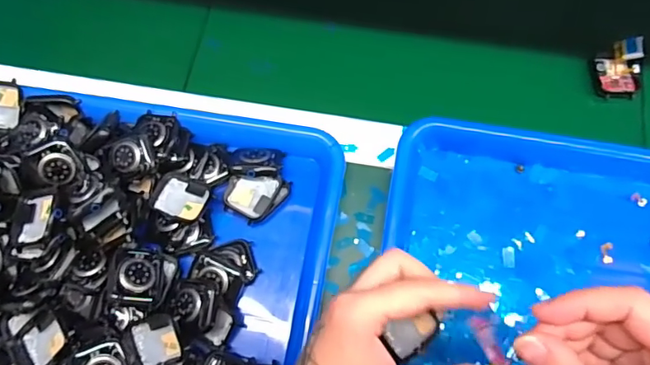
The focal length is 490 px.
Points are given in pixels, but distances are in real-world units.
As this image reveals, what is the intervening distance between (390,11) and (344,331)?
897mm

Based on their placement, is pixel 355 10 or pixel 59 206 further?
pixel 355 10

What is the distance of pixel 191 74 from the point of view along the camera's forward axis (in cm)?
79.1

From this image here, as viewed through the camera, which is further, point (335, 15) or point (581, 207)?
point (335, 15)

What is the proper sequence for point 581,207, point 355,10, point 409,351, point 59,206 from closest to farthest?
point 409,351, point 59,206, point 581,207, point 355,10

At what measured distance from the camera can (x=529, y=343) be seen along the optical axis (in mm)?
232

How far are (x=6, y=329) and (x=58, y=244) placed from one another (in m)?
0.077

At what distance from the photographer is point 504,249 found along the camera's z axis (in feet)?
1.255

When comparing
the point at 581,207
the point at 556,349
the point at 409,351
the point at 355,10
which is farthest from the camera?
the point at 355,10

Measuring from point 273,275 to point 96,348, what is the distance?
5.27 inches

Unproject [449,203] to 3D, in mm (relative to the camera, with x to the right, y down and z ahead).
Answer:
(102, 17, 401)

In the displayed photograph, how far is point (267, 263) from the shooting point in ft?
1.298

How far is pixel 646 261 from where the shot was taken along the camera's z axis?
1.249 feet

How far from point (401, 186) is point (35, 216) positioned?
0.917ft

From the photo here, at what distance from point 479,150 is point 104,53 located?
1.949 ft

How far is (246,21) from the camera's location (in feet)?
2.558

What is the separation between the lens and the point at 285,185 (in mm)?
401

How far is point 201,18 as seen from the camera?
776mm

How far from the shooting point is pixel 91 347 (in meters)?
0.338

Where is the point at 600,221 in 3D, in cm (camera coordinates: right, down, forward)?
(22.2, 3.1, 39.4)

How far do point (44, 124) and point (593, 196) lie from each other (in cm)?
45.2

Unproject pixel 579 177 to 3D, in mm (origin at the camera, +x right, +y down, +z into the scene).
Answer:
(211, -4, 407)

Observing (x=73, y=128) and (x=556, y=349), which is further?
(x=73, y=128)
